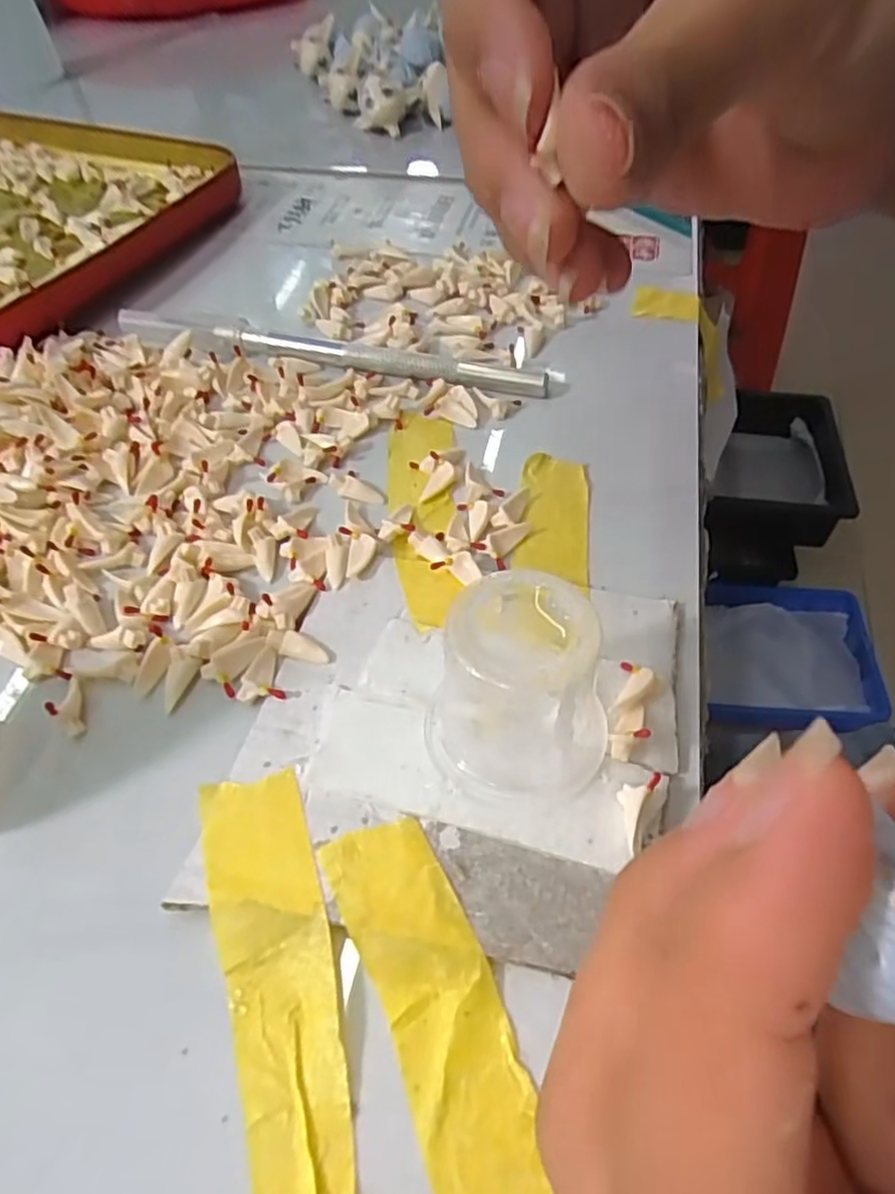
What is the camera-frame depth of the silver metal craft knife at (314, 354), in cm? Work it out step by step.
Edges: (119, 324), (564, 389)
Actual size across the line of sight ≈ 15.2 cm
Size in pixels = √((564 - 119)² + (389 - 324)²) = 450 px
Focal length ≈ 700 px
Distance from the camera = focal length × actual size / size in pixels = 700 × 15.2 / 450 = 23.6 cm
